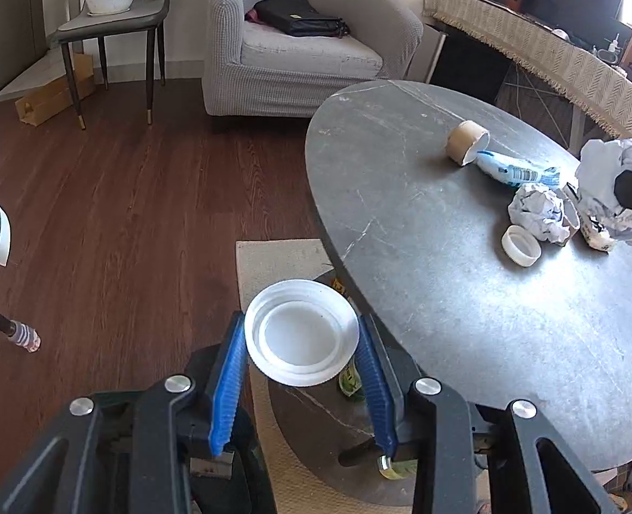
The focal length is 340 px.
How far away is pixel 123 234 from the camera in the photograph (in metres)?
0.77

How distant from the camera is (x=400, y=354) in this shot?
0.315 ft

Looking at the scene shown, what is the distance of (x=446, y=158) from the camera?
0.27 metres

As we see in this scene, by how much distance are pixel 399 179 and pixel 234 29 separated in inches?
33.53

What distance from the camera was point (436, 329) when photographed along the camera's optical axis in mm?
156

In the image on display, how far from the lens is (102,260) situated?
2.315 ft

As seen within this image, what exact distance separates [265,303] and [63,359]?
0.69 meters

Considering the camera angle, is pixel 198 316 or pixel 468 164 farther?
pixel 198 316

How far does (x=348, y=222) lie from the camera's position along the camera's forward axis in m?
0.19

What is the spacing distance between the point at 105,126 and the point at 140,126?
0.16 meters

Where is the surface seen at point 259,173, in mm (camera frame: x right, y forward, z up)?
(-175, 1017, 260)

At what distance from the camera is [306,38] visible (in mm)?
968

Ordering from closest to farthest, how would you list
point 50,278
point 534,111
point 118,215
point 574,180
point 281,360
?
point 281,360 → point 574,180 → point 50,278 → point 118,215 → point 534,111

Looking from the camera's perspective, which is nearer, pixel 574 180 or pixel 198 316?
pixel 574 180

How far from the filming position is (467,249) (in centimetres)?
19.9

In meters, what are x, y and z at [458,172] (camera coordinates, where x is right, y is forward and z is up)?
(0.121, 0.258, 0.070)

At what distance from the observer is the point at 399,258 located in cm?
18.2

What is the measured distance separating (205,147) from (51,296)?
2.293 ft

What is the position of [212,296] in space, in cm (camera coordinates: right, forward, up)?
(-23.0, 72.1, -9.0)

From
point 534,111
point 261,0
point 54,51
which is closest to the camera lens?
point 261,0

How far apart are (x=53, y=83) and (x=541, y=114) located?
238.1 centimetres

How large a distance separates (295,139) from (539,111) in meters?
1.24

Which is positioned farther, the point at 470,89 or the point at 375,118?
the point at 470,89
